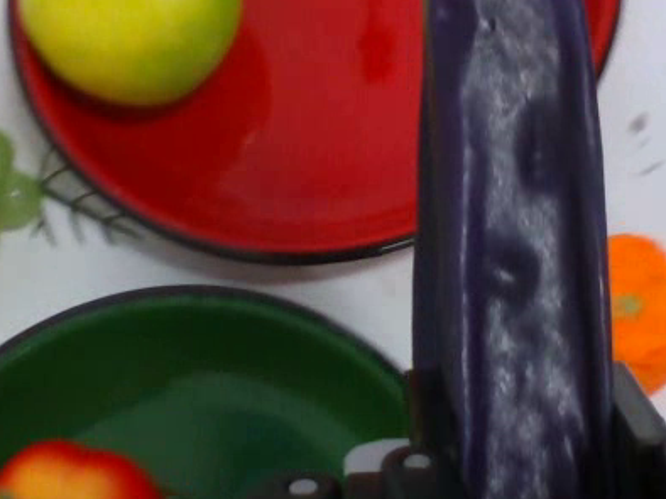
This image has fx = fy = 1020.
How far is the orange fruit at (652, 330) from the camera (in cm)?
34.5
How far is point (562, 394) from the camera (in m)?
0.171
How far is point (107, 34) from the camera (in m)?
0.364
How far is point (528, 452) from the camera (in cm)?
17.0
